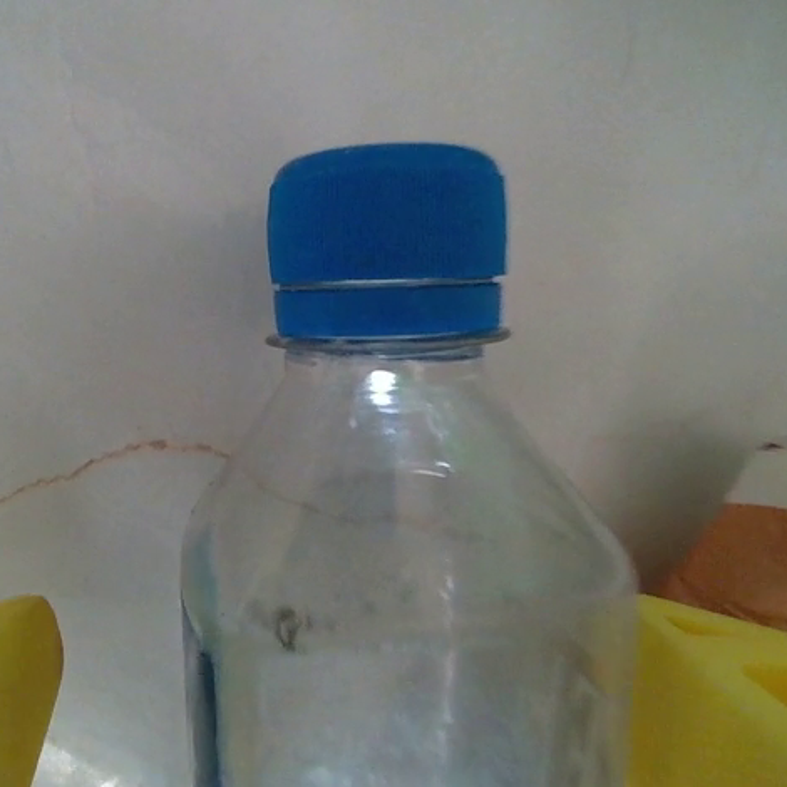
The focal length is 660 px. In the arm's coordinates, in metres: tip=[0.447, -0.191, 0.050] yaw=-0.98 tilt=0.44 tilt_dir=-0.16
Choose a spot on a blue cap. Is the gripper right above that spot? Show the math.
Blue cap: pixel (384, 233)
Spot straight below the gripper: (323, 629)
Error right in the image ≈ 0.004 m
Error up in the image ≈ 0.054 m
Image right, in the arm's axes = (cos(yaw), sin(yaw)) = (cos(-0.98), sin(-0.98)) = (0.557, -0.830)
Image up, in the arm's axes = (-sin(yaw), cos(yaw)) = (0.830, 0.557)
Move = error right × image right + error up × image up = 0.004 × (0.557, -0.830) + 0.054 × (0.830, 0.557) = (0.047, 0.027) m
Goal = tip + move = (0.447, -0.191) + (0.047, 0.027) = (0.494, -0.164) m
Distance to move = √(0.047² + 0.027²) = 0.054 m
Lined up (within 0.02 m)? 0.054 ≥ 0.02, so no
